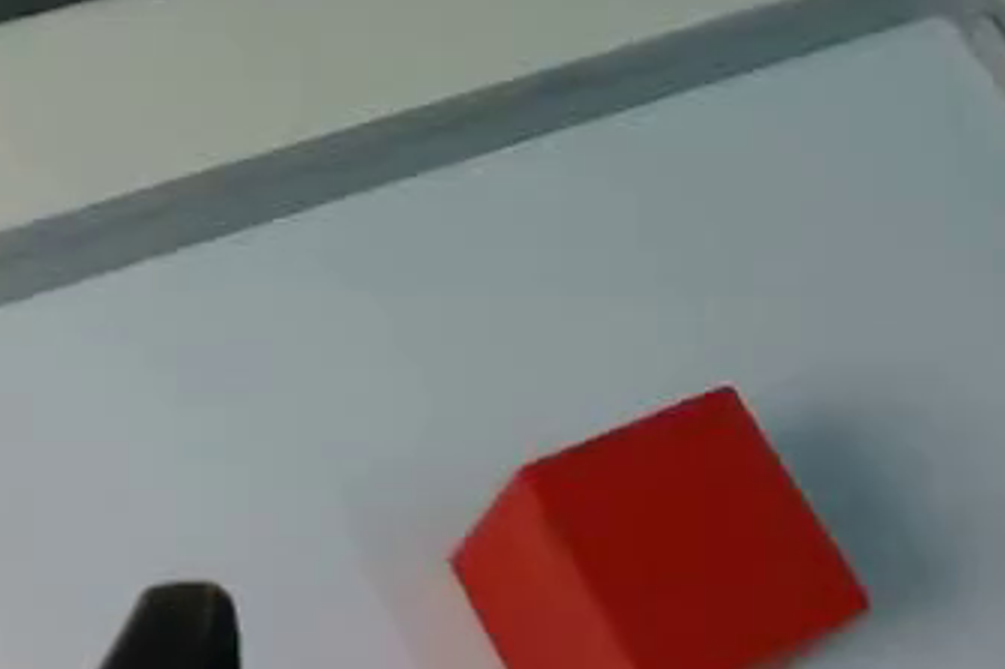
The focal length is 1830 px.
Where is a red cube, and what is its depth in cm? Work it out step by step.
Position in the image: (652, 565)
Edges: (499, 650), (799, 493)
Span in pixels = √((799 - 499)² + (650 - 493)²) = 339 px
Real span ≈ 6.8 cm
Distance from the camera = focal length · real span / span in pixels = 1830 · 6.8 / 339 = 36.7 cm
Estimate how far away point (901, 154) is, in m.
0.49
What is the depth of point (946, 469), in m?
0.43
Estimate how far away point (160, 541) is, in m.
0.38
